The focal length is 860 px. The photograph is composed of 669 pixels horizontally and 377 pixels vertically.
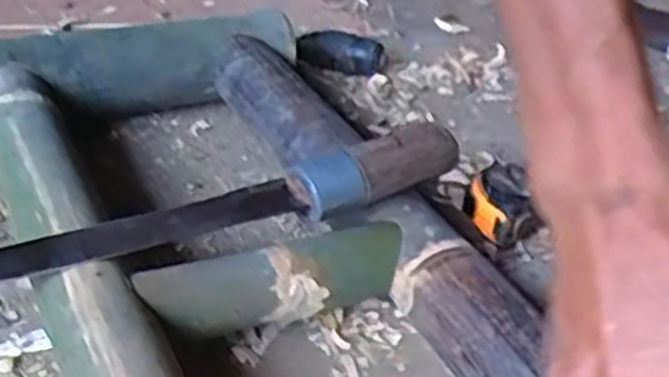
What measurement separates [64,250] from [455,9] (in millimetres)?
626

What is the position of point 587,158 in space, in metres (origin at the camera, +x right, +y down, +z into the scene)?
(0.081, -0.010, 0.294)

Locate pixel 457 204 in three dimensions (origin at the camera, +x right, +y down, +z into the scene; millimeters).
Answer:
(91, 12, 665)

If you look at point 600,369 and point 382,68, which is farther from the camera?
point 382,68

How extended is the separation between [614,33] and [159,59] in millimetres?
462

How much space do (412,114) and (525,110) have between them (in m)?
0.46

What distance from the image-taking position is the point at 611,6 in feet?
0.96

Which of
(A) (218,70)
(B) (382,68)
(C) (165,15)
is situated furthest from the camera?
(C) (165,15)

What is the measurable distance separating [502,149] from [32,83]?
1.224 ft

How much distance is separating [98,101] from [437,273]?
0.33 meters

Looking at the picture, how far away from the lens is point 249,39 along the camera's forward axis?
0.71 m

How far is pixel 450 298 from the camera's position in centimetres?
47.9

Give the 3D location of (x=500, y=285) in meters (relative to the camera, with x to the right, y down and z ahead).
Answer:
(0.089, 0.053, 0.479)

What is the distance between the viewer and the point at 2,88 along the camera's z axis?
62.1cm

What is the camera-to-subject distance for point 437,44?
0.88 m

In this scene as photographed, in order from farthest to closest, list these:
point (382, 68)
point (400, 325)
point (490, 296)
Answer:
1. point (382, 68)
2. point (400, 325)
3. point (490, 296)

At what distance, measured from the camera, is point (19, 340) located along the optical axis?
497 millimetres

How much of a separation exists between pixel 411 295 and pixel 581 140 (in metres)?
0.23

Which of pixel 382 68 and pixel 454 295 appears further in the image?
pixel 382 68

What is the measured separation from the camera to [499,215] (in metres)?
0.60

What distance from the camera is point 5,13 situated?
2.965 ft

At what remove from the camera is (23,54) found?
659mm

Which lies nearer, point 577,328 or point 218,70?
point 577,328
